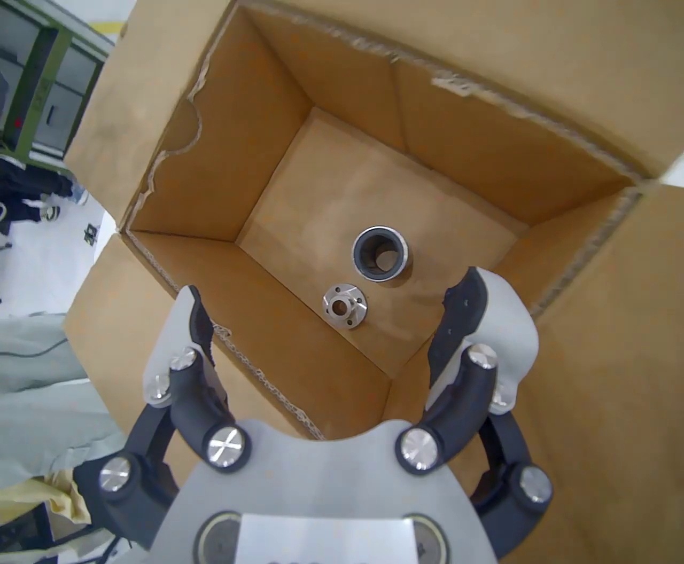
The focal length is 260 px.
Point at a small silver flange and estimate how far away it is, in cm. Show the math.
Location: (345, 306)
Edges: (328, 289), (361, 321)
Size in the image = √((361 − 328)² + (321 − 289)²) = 46 px
True size ≈ 5.4 cm
Distance = focal length × true size / size in the image = 260 × 5.4 / 46 = 30.5 cm
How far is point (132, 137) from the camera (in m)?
0.224
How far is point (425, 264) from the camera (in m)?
0.282
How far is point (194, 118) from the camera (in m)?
0.222
